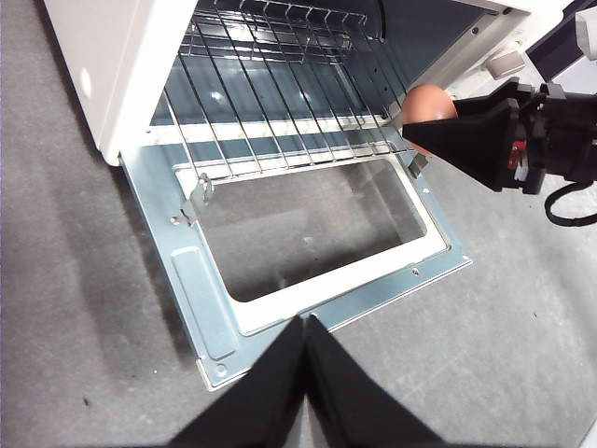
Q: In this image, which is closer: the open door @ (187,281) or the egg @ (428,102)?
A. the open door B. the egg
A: A
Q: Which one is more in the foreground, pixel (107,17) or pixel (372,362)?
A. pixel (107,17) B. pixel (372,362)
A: A
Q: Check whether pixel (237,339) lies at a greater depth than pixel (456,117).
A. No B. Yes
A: A
